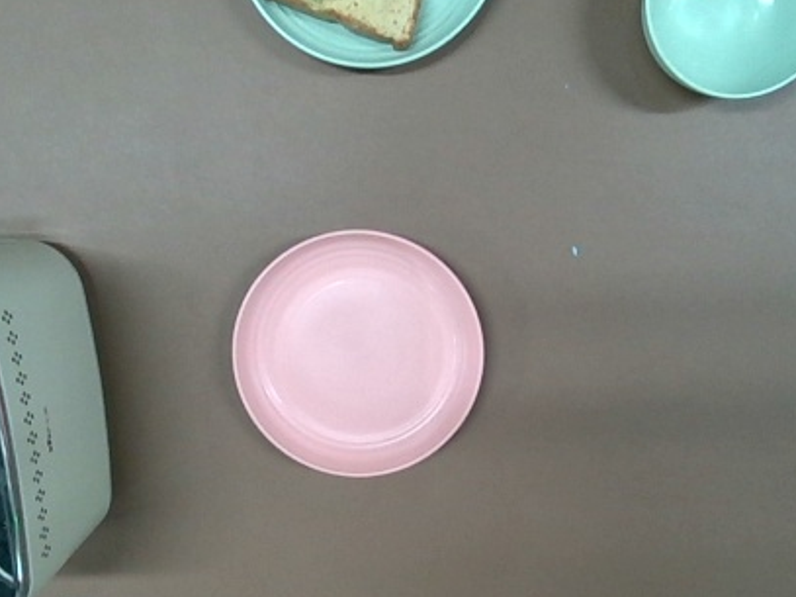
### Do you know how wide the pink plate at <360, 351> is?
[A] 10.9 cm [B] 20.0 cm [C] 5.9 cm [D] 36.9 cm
[B]

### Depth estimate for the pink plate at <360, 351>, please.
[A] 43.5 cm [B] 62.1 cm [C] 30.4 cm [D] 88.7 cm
[B]

